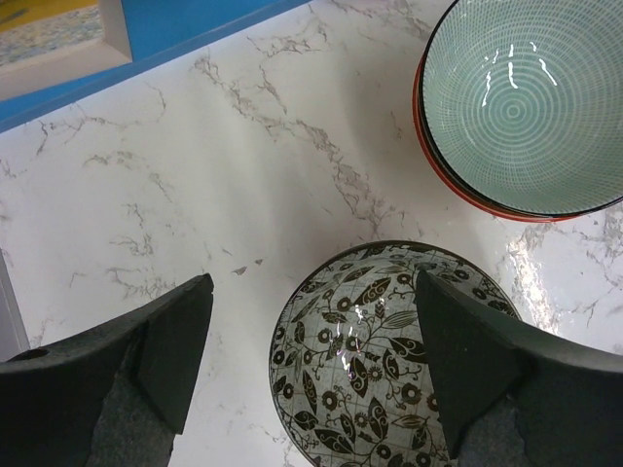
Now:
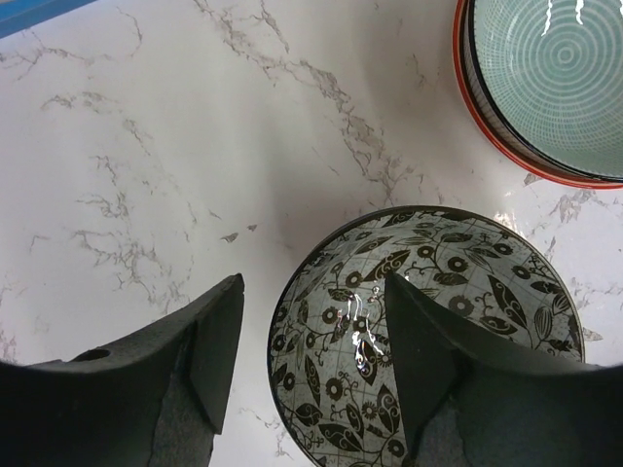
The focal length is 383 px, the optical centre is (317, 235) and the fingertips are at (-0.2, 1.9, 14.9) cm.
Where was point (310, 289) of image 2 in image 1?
[304, 312]
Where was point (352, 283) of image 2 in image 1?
[343, 307]
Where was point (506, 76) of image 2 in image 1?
[463, 130]
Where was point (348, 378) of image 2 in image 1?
[342, 392]
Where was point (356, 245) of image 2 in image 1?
[342, 274]
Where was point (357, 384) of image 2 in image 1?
[350, 397]
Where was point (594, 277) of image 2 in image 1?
[560, 298]
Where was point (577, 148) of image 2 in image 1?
[525, 188]
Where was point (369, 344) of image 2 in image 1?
[360, 361]
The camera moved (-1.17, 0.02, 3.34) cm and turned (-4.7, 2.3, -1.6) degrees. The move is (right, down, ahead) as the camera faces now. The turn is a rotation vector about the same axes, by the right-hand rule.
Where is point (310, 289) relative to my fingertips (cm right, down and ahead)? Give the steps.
In image 1: (304, 312)
Lens distortion: small
With the camera's turn undone = (304, 312) rotated by (4.7, -2.3, 1.6) degrees = (287, 279)
Shift in x = 287 − 310 = -23 px
Pixels from centre = 287 − 317 = -30 px
Depth = (focal length × move right − pixels from centre × move ahead) ÷ shift = (383 × (-1.17) − (-30) × 3.34) ÷ (-23) = (-448.11 − (-100.2)) ÷ (-23) = -347.91 ÷ (-23) = 15.1 cm
Right of the camera = (x − centre x) × depth ÷ focal length = (310 − 317) × 15.1 ÷ 383 = -0.3 cm
Down from the camera = (y − centre y) × depth ÷ focal length = (289 − 235) × 15.1 ÷ 383 = 2.1 cm
From the fingertips = (right, down, depth) − fingertips = (-0.3, 2.1, 15.1) − (-0.2, 1.9, 14.9) = (-0.1, 0.2, 0.2) cm
If I closed now, would that point be between the fingertips? yes
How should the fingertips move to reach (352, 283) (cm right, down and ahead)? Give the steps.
In image 1: (343, 307)
Lens distortion: small
With the camera's turn undone = (343, 307) rotated by (4.7, -2.3, 1.6) degrees = (326, 275)
Shift in x = 326 − 352 = -26 px
Pixels from centre = 326 − 317 = 9 px
Depth = (focal length × move right − pixels from centre × move ahead) ÷ shift = (383 × (-1.17) − 9 × 3.34) ÷ (-26) = (-448.11 − 30.06) ÷ (-26) = -478.17 ÷ (-26) = 18.4 cm
Right of the camera = (x − centre x) × depth ÷ focal length = (352 − 317) × 18.4 ÷ 383 = 1.7 cm
Down from the camera = (y − centre y) × depth ÷ focal length = (283 − 235) × 18.4 ÷ 383 = 2.3 cm
From the fingertips = (right, down, depth) − fingertips = (1.7, 2.3, 18.4) − (-0.2, 1.9, 14.9) = (1.9, 0.4, 3.5) cm
If I closed now, would that point be between the fingertips? no
